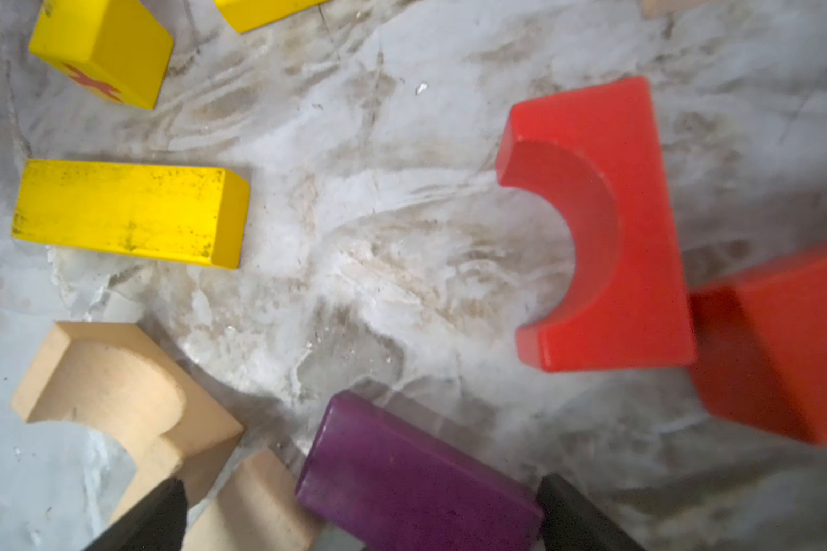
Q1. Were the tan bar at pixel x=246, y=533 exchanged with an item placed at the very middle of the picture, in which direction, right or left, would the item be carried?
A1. left

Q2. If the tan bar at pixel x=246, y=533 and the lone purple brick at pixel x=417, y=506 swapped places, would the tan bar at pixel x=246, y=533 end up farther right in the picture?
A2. yes

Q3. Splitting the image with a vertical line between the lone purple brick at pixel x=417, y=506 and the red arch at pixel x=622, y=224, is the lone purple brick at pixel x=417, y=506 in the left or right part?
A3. left

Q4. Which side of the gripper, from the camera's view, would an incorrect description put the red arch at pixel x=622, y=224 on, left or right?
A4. left

